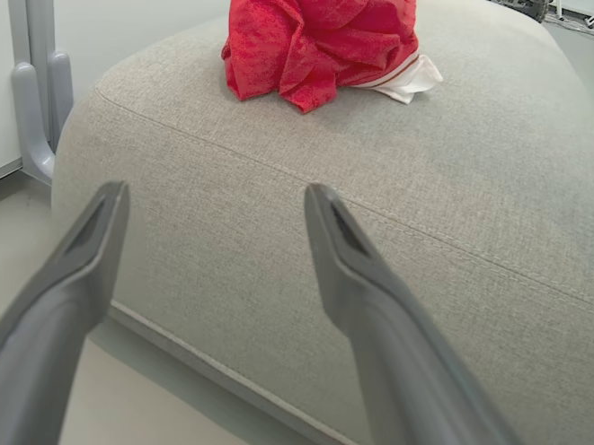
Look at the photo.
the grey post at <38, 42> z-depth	57 cm.
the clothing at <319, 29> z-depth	36 cm.
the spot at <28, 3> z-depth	53 cm.
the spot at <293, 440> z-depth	54 cm.
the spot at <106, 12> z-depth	67 cm.
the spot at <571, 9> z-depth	325 cm.
